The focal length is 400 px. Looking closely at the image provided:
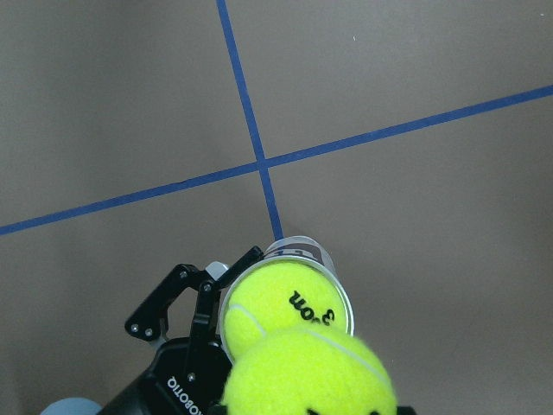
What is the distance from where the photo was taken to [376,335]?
1.388ft

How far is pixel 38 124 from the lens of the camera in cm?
47.3

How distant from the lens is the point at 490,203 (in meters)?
0.414

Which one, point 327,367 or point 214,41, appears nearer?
point 327,367

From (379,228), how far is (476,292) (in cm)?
11.8

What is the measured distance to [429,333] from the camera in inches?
16.43

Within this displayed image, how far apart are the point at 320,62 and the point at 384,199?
6.50 inches

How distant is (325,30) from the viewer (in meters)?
0.438

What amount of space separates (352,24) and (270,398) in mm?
403

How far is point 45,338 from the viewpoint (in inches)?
18.32

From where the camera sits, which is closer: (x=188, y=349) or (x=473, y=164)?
(x=188, y=349)

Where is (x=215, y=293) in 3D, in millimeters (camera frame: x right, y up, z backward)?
(-42, -60, -275)

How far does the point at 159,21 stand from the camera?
45.9 centimetres

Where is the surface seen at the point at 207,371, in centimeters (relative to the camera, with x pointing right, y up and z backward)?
(-4.6, -11.0, -26.5)

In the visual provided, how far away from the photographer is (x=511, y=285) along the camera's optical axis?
1.343ft

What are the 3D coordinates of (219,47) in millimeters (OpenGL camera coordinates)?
(-65, 180, -450)

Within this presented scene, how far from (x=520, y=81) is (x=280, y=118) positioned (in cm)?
25.3

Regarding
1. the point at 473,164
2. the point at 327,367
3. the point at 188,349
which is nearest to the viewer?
the point at 327,367

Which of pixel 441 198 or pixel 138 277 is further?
pixel 138 277

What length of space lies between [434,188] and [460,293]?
11.3cm

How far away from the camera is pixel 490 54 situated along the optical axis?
418mm

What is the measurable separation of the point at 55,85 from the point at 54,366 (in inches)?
13.00

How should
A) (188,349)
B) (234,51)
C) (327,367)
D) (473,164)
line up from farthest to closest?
(234,51)
(473,164)
(188,349)
(327,367)
